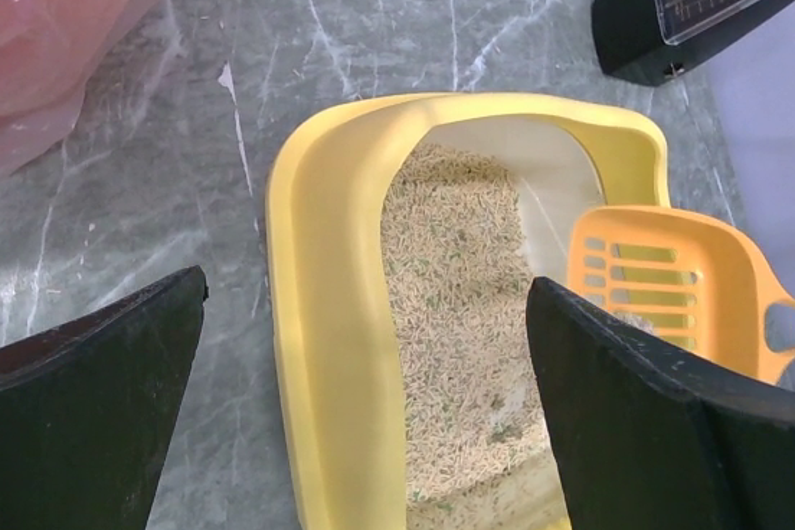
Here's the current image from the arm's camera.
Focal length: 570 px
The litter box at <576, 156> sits 325 mm from the gripper's fingertips.
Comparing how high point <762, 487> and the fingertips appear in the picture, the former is lower.
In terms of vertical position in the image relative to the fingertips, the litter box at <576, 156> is further up.
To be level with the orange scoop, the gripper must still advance 76 mm.
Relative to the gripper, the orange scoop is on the right.
